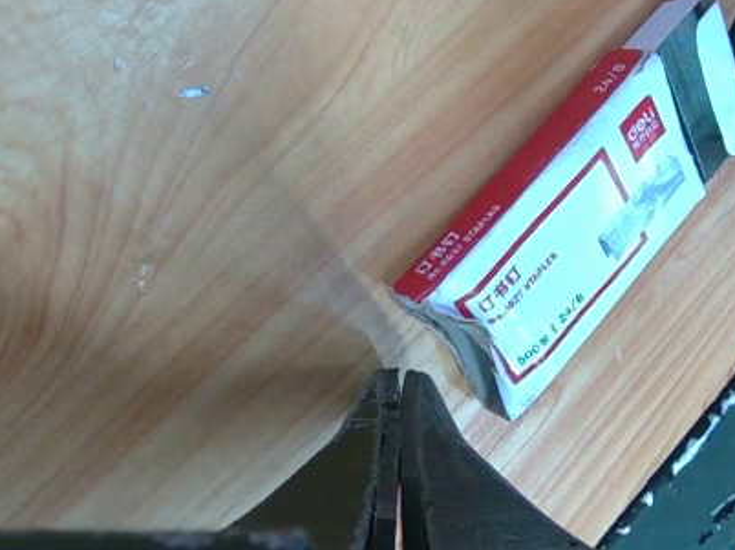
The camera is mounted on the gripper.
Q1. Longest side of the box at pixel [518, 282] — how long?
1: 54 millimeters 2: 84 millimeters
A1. 2: 84 millimeters

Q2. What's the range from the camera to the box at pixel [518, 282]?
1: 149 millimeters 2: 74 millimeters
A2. 1: 149 millimeters

